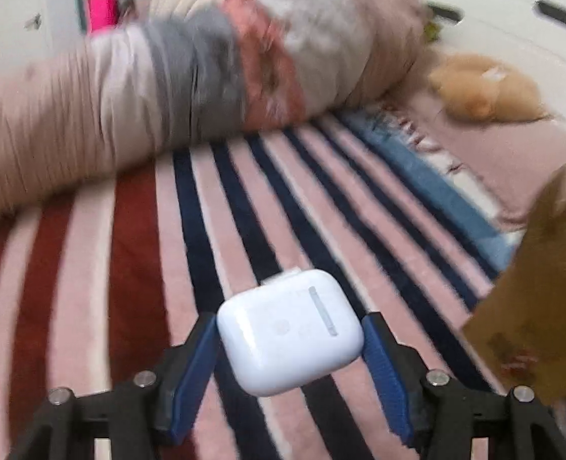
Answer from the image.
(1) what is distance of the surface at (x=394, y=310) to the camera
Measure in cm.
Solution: 31.4 cm
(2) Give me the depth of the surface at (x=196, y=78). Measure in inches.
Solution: 17.8 in
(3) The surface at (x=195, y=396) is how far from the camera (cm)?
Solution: 8.3 cm
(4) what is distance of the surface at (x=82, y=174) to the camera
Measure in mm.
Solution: 444 mm
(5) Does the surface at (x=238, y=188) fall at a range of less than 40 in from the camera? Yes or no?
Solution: yes
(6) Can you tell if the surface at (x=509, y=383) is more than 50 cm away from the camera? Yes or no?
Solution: no
